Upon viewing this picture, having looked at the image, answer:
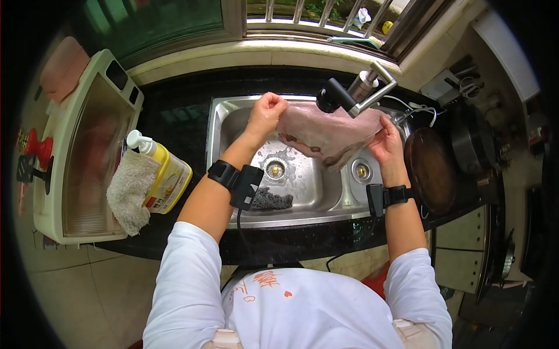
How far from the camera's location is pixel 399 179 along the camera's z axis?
315mm

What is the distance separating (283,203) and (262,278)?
403 millimetres

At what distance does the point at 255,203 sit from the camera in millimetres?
610

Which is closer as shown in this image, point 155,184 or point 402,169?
point 155,184

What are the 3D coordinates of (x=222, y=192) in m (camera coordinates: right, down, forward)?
(-0.097, 0.014, 0.275)

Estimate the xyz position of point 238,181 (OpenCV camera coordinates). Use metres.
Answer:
(-0.070, -0.003, 0.273)

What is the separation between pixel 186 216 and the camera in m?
0.249

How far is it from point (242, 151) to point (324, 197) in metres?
0.409

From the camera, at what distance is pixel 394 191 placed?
312mm

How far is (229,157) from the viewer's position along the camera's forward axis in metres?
0.290

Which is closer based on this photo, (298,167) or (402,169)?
(402,169)

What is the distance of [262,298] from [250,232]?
24.8 cm

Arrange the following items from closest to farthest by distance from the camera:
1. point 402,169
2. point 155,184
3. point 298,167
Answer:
point 155,184, point 402,169, point 298,167

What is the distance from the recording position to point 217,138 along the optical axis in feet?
1.594

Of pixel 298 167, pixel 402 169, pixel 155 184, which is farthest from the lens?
pixel 298 167

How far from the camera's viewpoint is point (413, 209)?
0.295m

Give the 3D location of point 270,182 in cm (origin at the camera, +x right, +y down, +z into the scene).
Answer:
(-5.1, -0.5, 67.2)

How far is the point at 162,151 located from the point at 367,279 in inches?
61.86

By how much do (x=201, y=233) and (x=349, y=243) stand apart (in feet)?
1.289

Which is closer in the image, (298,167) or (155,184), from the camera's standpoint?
(155,184)

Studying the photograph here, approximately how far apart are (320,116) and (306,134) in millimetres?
69

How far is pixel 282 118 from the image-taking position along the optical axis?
14.88 inches

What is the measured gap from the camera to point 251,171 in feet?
0.893
